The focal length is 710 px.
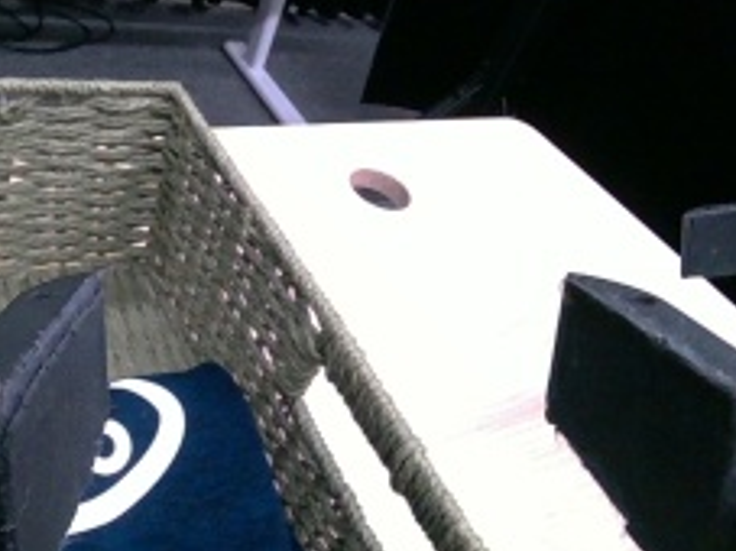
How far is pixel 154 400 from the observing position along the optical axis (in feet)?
0.869

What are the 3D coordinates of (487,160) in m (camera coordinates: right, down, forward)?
(0.103, -0.102, 0.643)

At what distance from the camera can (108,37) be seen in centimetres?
193.2

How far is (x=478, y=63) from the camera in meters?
1.833

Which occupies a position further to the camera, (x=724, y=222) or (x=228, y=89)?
(x=228, y=89)

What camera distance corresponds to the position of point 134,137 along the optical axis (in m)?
0.321

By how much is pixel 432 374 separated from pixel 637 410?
1.101 feet

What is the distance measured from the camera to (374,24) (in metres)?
2.694

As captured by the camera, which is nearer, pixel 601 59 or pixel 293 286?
pixel 293 286

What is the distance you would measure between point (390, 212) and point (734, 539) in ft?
1.503

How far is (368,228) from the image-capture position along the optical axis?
50.3 centimetres

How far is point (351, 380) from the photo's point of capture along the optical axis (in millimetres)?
233

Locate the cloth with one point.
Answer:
[199, 533]

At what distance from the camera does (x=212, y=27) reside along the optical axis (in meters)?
2.189

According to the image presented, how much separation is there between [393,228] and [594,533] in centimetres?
23.5

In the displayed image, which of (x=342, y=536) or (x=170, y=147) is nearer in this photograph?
(x=342, y=536)

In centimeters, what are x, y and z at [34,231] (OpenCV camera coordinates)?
(-16.7, -2.2, 33.3)

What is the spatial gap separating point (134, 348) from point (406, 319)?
176 millimetres
